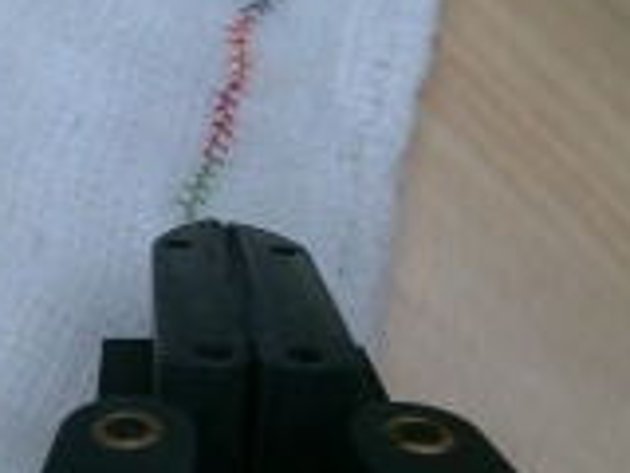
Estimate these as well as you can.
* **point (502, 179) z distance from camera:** 0.137 metres
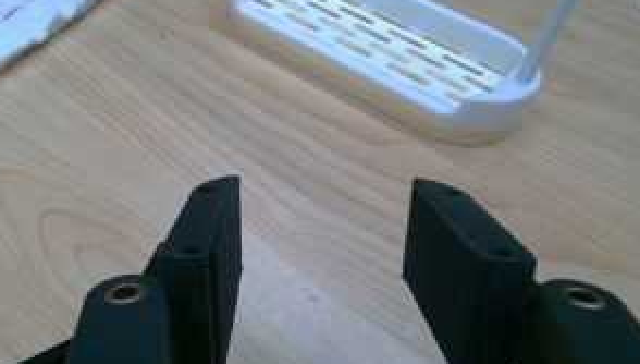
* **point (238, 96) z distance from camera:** 0.221 metres
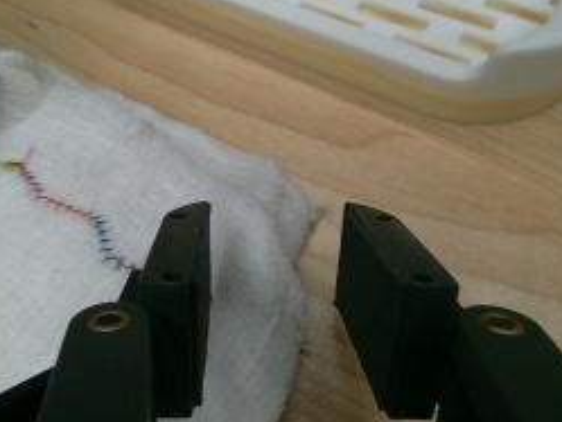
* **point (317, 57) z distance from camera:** 0.152 metres
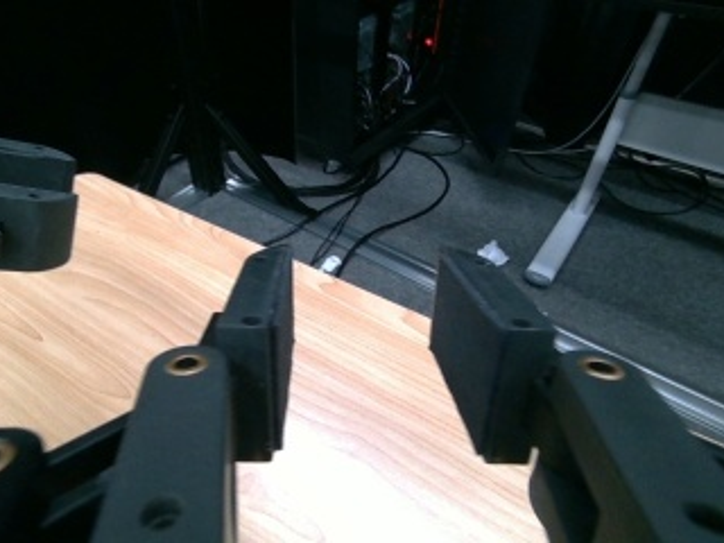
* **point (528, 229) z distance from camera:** 1.517 metres
